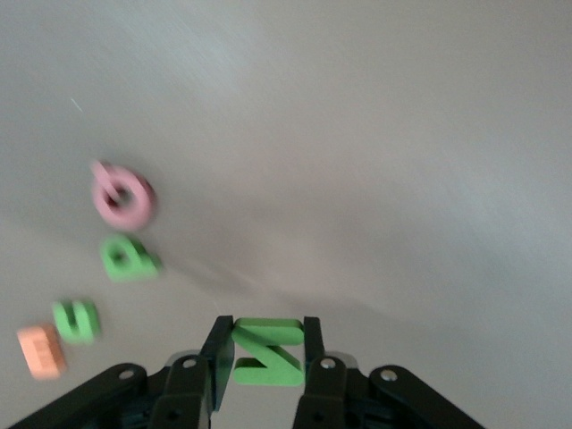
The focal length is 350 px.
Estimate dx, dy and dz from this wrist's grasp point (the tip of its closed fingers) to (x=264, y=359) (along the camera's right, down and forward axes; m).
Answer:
(-0.001, 0.003, -0.006)

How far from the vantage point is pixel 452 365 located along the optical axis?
0.745 feet

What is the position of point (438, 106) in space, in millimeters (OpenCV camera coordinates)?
(82, -61, 190)

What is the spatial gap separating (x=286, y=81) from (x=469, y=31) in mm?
99

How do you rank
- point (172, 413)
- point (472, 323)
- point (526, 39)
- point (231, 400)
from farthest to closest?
point (231, 400) → point (472, 323) → point (526, 39) → point (172, 413)

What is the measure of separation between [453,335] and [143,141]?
22.7 centimetres

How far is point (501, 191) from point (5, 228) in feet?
0.997

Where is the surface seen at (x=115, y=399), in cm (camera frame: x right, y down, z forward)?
(-5.0, 5.2, 9.9)

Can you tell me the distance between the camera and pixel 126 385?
10.4 centimetres

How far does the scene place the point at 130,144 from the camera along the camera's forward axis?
0.661 feet

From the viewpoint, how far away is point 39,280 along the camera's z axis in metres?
0.225

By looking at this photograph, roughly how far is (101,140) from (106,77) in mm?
36

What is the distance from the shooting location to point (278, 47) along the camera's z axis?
0.186 metres

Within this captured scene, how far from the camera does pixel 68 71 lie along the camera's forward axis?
0.634 ft

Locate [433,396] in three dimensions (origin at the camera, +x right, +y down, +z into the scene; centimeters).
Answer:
(4.2, 5.2, 9.9)

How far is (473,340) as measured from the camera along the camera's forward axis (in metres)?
0.222

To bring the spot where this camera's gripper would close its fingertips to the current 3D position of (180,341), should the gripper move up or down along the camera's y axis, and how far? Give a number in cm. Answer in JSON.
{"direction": "down", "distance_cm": 2.1}

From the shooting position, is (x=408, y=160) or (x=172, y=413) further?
(x=408, y=160)

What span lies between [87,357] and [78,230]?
0.302 feet

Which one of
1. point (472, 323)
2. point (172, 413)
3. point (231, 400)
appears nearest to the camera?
point (172, 413)

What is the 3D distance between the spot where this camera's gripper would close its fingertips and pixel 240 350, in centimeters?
5.1

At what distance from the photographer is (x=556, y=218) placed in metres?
0.201

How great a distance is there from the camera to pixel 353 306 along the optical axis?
0.220 metres

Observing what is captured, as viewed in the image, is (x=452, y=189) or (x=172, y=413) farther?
(x=452, y=189)

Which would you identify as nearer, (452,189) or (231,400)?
(452,189)

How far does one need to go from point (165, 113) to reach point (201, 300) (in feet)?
0.383

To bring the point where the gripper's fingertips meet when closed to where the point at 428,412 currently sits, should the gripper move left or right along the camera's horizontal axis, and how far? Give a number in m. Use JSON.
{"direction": "right", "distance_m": 0.048}
